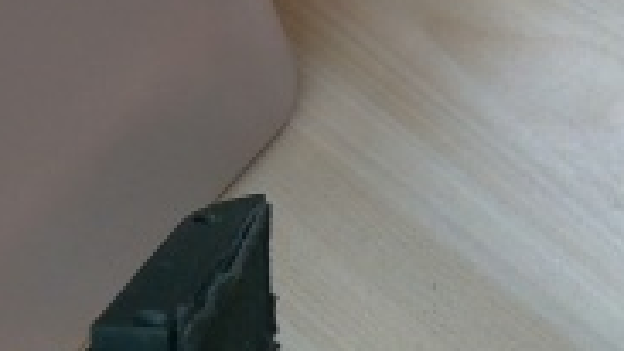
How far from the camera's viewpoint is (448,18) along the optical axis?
0.230m

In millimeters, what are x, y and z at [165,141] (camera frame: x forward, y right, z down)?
(179, -33, -8)

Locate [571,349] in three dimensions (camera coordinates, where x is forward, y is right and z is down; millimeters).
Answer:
(191, 70, 47)

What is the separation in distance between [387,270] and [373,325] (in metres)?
0.016

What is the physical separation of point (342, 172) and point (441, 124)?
0.033 m

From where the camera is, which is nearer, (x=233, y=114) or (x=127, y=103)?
(x=127, y=103)

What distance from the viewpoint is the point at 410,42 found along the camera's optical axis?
0.230 metres

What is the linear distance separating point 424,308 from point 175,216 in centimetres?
7.2

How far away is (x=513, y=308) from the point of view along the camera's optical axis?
0.197 meters

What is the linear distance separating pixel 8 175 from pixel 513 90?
0.139 m

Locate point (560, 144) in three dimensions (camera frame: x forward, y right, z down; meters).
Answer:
(0.210, 0.073, -0.009)

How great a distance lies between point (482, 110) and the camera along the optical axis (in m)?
0.218

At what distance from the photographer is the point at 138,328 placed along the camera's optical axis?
0.071 metres

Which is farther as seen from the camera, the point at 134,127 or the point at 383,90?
the point at 383,90

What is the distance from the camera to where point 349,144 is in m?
0.223

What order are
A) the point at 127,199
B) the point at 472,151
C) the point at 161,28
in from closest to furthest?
the point at 161,28 → the point at 127,199 → the point at 472,151

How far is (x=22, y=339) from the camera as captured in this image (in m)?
0.181

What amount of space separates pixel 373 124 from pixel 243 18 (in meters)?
0.064

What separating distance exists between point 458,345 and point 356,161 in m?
0.061

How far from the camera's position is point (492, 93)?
219mm

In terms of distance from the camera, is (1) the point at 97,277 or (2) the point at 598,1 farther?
(2) the point at 598,1

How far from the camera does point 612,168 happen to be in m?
0.204

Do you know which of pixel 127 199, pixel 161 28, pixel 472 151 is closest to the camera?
pixel 161 28
